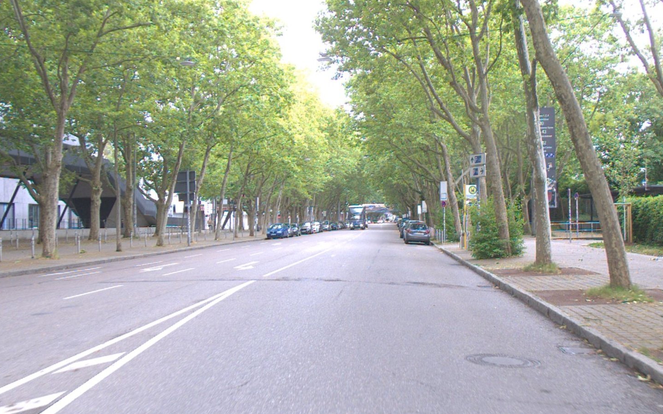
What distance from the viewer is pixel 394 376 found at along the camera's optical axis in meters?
7.33

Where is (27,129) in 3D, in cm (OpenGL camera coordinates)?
(-1604, 389, -3890)

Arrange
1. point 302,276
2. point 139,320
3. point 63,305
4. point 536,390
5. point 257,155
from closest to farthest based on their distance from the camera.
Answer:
1. point 536,390
2. point 139,320
3. point 63,305
4. point 302,276
5. point 257,155

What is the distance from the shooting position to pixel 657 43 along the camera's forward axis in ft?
90.4

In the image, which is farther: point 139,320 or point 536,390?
point 139,320

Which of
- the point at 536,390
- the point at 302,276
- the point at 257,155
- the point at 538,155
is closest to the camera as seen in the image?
the point at 536,390

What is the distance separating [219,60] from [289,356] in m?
45.2

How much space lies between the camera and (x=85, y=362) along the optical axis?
7.70m

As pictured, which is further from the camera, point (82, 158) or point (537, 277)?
point (82, 158)

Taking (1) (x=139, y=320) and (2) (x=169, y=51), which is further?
(2) (x=169, y=51)

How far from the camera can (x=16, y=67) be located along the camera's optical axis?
36752 mm

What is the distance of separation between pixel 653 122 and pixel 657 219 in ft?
134

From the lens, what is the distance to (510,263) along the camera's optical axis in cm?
2575

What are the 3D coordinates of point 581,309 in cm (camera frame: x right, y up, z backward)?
(411, -162, -1220)

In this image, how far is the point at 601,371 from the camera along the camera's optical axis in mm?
7931

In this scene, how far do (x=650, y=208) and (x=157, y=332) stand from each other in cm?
3087

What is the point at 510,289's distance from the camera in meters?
17.5

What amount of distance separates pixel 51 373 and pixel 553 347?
6019 millimetres

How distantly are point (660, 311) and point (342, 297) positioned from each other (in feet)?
18.2

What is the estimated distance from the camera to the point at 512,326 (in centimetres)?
1118

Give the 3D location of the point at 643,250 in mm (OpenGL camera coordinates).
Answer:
(12741, -1707, -30304)

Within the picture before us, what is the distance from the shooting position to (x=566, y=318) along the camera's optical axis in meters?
11.7

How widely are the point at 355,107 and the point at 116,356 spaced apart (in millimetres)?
43991
